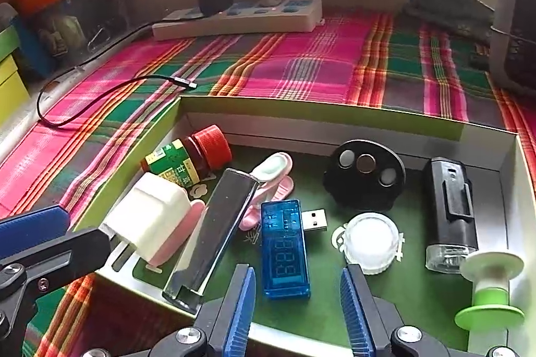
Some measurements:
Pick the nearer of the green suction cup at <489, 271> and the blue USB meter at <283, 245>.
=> green suction cup
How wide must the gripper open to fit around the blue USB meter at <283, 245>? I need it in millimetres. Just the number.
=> 22
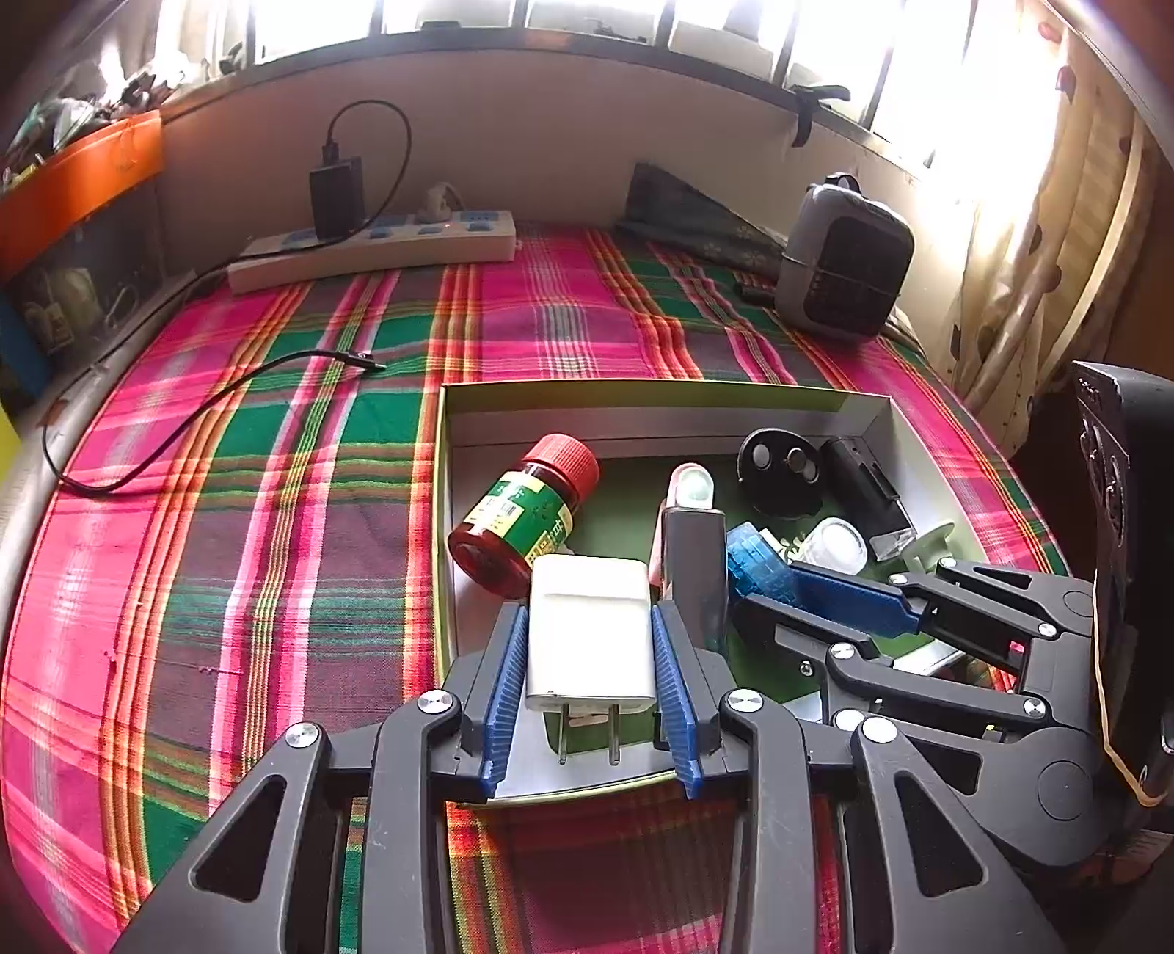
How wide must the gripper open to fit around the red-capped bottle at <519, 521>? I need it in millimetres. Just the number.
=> 28
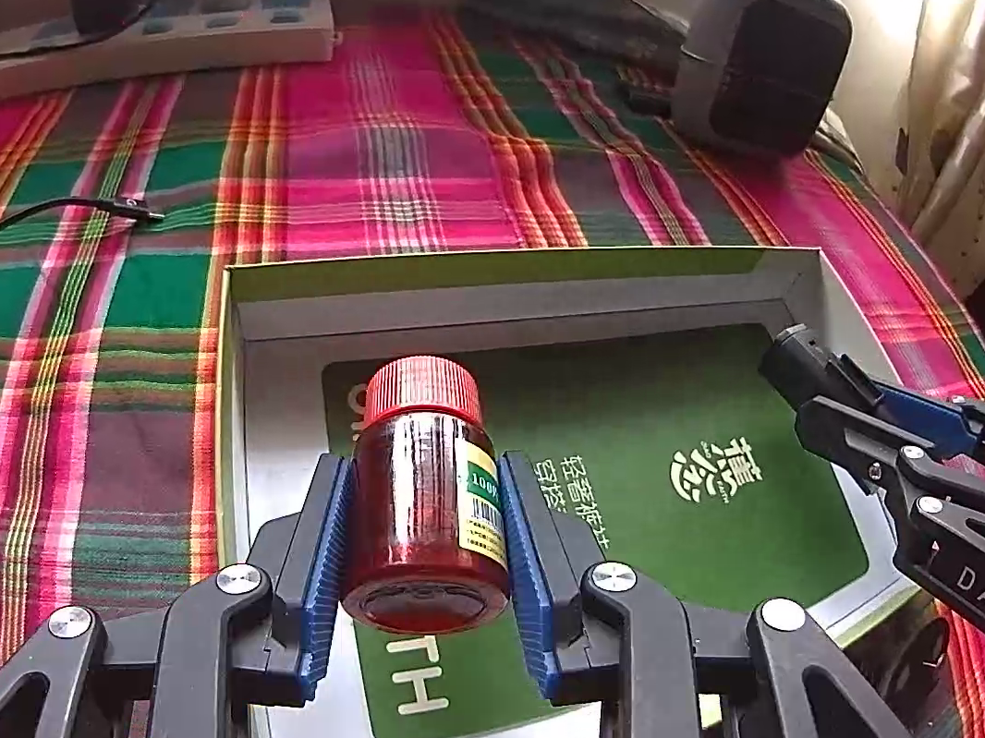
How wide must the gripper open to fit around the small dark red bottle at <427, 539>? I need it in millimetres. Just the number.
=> 27
